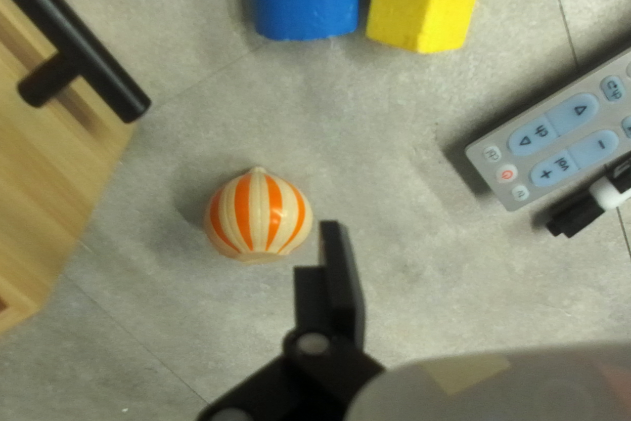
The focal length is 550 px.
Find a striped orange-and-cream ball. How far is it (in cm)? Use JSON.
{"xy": [257, 219], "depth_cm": 25.6}
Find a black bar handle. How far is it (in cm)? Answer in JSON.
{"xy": [68, 40], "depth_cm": 17.0}
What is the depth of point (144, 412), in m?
0.421
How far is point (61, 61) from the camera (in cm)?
17.6
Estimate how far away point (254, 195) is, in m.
0.257
